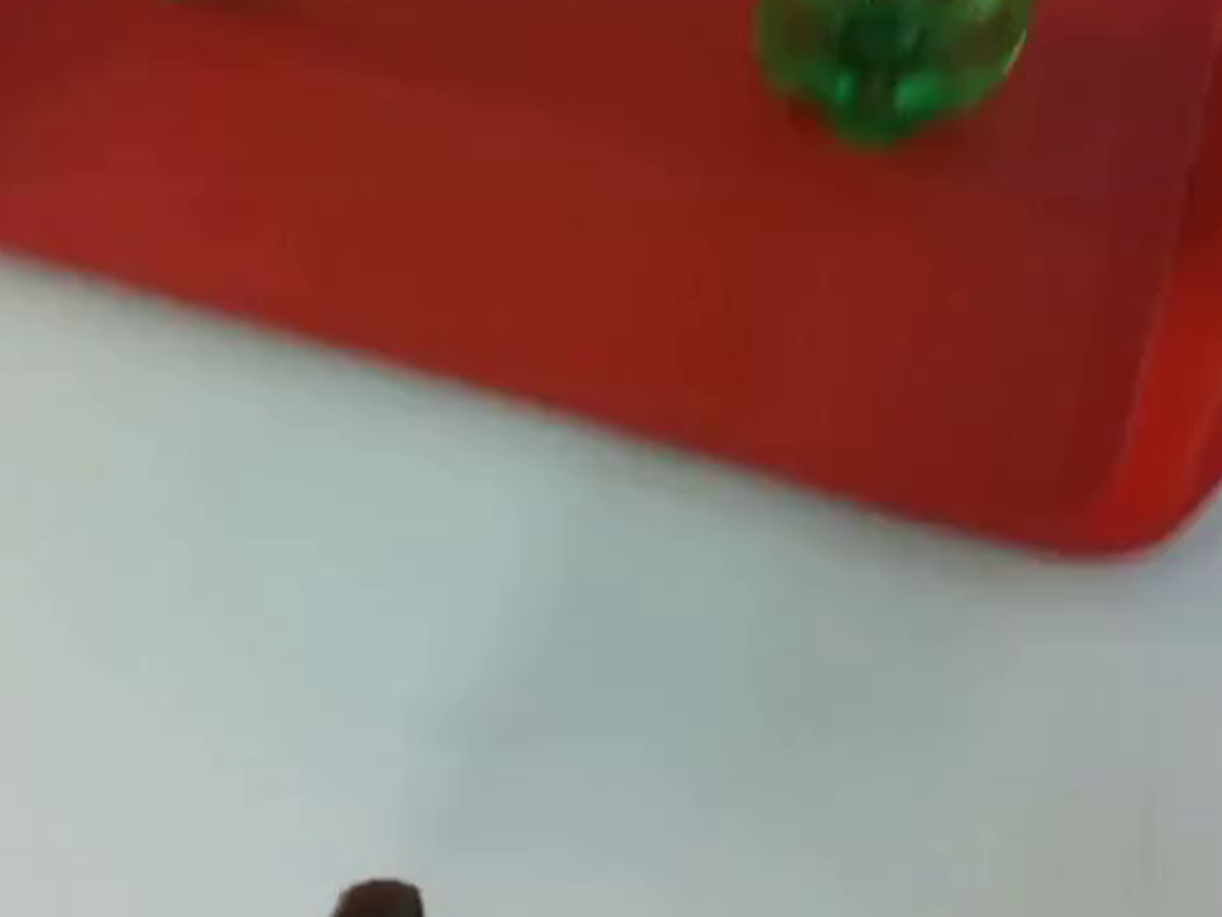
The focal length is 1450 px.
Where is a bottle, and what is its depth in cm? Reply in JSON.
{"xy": [891, 48], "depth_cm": 32.8}
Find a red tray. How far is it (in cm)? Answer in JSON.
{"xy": [531, 182], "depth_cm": 35.7}
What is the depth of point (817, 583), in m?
0.323
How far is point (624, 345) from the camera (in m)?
0.341
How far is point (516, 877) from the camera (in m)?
0.306
